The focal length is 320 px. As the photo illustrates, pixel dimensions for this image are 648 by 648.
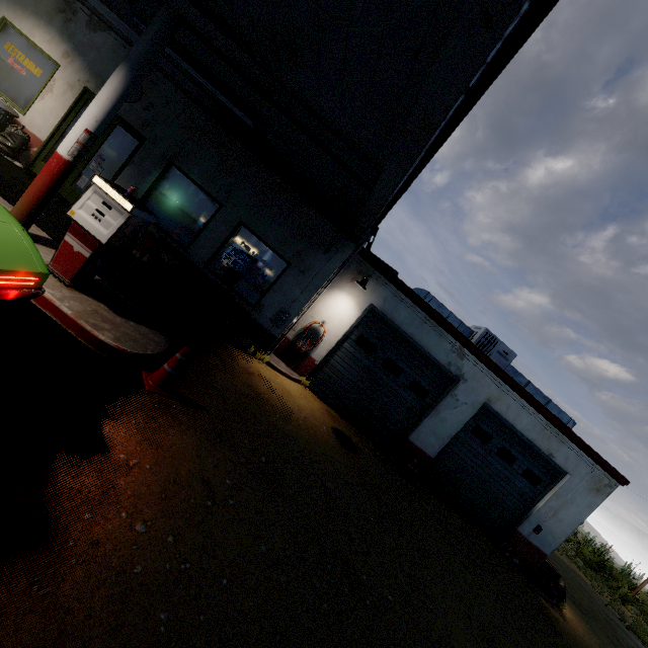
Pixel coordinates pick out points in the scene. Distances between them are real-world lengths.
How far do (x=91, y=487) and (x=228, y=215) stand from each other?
708 centimetres

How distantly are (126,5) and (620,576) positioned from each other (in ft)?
154

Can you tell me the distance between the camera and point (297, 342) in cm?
966

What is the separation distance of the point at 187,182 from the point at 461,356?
9.03 m

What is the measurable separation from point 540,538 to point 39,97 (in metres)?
18.8

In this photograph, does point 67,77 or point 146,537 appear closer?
point 146,537

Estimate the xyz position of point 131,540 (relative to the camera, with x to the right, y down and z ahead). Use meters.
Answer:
(-1.55, 1.74, 2.61)

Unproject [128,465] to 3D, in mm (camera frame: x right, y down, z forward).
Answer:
(-1918, 1383, 3172)

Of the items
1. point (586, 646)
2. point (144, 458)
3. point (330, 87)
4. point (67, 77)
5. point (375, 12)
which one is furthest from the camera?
point (586, 646)

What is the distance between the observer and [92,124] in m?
4.56

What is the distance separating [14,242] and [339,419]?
820 centimetres

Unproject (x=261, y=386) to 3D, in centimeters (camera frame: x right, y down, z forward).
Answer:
(-141, 141, 734)

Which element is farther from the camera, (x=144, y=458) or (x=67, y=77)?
(x=67, y=77)

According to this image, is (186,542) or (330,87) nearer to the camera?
(186,542)

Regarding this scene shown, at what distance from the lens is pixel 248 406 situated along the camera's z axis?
6.02 m

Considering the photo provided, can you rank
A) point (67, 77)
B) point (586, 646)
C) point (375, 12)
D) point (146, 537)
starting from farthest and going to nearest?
point (586, 646) > point (67, 77) > point (146, 537) > point (375, 12)

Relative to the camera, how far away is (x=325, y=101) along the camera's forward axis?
13.1 feet

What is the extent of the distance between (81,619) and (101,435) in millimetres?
1563

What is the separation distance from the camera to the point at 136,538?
8.69 ft

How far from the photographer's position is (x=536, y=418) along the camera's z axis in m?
9.85

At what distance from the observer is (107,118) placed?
464 centimetres

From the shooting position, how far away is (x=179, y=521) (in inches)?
120

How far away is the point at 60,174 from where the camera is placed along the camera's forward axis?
4660 millimetres
